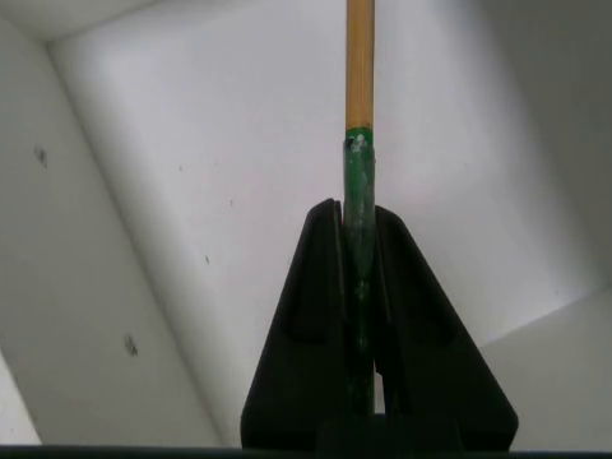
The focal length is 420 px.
Distance (the surface at (163, 403), the surface at (218, 249)) ... 3.6 in
lens-to-surface at (218, 249) distance ... 10.3 in
Euclidean the surface at (41, 263)–the surface at (73, 125) ... 4.7 in
depth to the surface at (313, 175) ... 10.4 in
